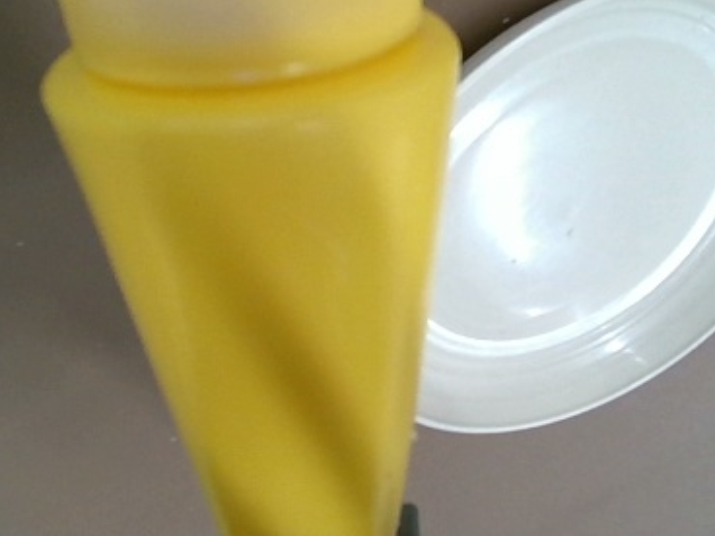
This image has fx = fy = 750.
Give me the depth of the bottle at pixel (271, 292).
A) 76 mm
B) 26 mm
C) 44 mm
D) 132 mm
-> A
Give me the depth of the spot at (247, 98).
A) 146 mm
B) 297 mm
C) 71 mm
-> C
Give me the depth of the spot at (109, 303).
A) 151 mm
B) 249 mm
-> B
